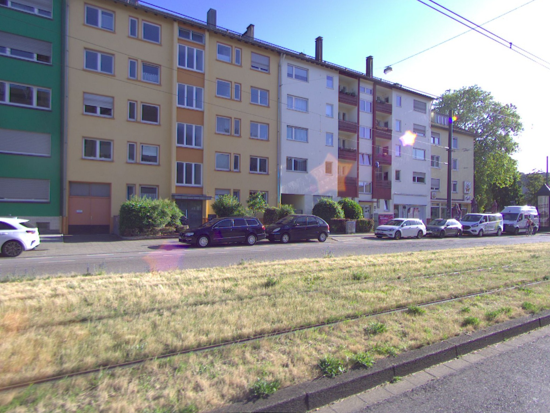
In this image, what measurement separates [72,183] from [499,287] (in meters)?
23.6

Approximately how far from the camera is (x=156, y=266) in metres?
8.48

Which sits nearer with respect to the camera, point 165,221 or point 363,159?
point 165,221

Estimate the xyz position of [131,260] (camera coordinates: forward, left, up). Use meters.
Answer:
(10.64, 4.57, -1.64)

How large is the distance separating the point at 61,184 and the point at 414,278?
2214 cm

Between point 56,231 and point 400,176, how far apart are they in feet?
112

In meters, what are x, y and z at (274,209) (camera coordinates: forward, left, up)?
(27.94, 0.09, -0.21)

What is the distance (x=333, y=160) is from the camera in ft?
112

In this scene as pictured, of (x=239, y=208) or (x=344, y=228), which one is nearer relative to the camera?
(x=239, y=208)

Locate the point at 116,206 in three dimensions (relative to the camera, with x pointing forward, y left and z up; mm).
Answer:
(23169, 10981, -9)

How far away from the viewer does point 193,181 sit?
2595 cm

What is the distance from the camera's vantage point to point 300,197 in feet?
106

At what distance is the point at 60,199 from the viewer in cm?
2140

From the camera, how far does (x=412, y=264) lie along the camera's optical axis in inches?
333

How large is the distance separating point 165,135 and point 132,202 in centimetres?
751

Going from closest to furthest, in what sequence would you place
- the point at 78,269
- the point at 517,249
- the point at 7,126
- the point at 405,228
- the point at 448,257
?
1. the point at 78,269
2. the point at 448,257
3. the point at 517,249
4. the point at 7,126
5. the point at 405,228

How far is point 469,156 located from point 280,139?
1271 inches

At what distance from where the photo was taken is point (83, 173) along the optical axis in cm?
2209

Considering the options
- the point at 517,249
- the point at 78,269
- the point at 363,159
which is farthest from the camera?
the point at 363,159

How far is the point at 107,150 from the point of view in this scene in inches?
1065

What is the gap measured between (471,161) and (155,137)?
181ft

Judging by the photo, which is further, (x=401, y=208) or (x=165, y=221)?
(x=401, y=208)

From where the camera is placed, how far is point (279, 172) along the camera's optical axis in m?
30.4
